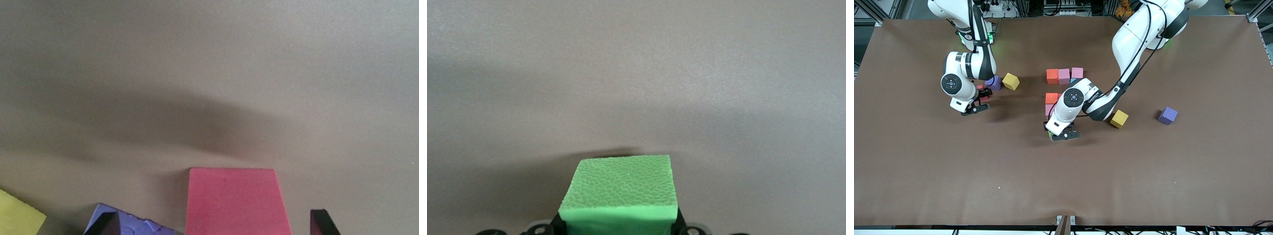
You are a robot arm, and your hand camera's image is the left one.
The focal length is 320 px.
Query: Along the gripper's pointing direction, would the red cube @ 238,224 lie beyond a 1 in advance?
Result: no
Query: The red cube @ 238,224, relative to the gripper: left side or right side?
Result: Right, no doubt.
